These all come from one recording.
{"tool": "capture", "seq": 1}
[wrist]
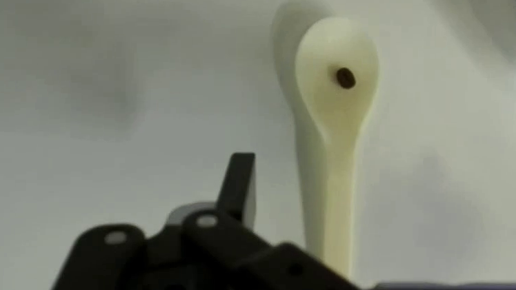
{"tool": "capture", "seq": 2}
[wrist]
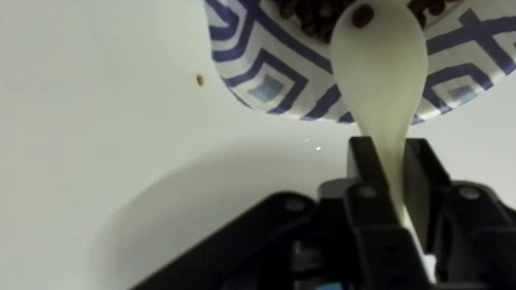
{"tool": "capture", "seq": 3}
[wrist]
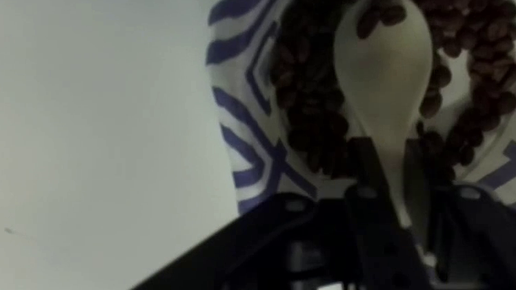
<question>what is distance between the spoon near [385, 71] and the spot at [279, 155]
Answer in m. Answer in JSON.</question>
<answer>{"answer_m": 0.046}</answer>
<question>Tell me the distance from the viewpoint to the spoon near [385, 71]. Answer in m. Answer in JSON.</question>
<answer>{"answer_m": 0.166}</answer>
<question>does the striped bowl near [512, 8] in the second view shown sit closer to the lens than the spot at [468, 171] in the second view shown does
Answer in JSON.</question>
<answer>{"answer": true}</answer>
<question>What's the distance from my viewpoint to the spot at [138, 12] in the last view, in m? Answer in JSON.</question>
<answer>{"answer_m": 0.164}</answer>
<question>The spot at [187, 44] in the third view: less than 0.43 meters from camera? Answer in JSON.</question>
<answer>{"answer": true}</answer>
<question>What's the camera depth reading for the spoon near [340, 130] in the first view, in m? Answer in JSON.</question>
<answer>{"answer_m": 0.209}</answer>
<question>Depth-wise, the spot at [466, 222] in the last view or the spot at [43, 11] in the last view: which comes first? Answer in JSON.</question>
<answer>{"answer": "spot at [466, 222] in the last view"}</answer>
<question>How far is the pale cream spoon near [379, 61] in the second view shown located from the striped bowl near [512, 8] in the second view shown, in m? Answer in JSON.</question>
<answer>{"answer_m": 0.076}</answer>
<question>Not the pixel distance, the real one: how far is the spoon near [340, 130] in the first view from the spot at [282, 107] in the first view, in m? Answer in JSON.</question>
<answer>{"answer_m": 0.026}</answer>
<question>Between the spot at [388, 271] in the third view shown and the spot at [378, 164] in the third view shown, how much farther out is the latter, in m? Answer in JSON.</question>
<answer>{"answer_m": 0.054}</answer>
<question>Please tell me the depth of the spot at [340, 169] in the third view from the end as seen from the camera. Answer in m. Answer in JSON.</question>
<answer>{"answer_m": 0.208}</answer>
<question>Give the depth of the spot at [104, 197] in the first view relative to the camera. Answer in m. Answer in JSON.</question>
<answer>{"answer_m": 0.195}</answer>
